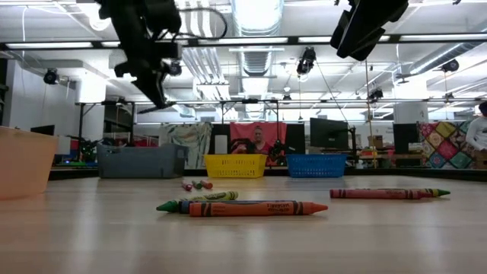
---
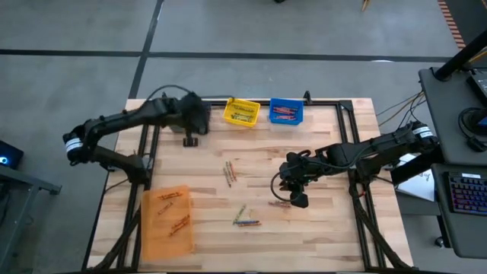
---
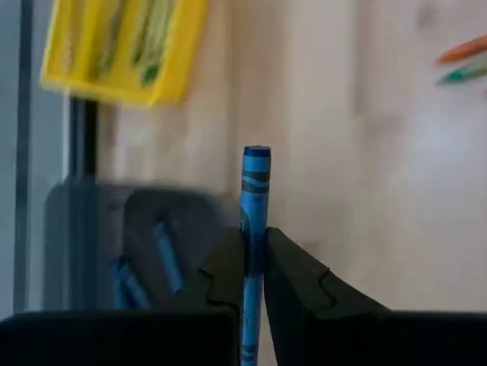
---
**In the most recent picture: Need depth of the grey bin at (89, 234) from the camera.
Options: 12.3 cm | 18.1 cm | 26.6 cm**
26.6 cm

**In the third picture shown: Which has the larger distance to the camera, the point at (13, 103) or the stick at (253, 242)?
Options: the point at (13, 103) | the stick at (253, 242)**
the point at (13, 103)

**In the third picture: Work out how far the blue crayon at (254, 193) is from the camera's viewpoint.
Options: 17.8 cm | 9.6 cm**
9.6 cm

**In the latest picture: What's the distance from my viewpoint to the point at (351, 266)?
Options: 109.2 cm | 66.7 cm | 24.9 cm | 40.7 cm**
24.9 cm

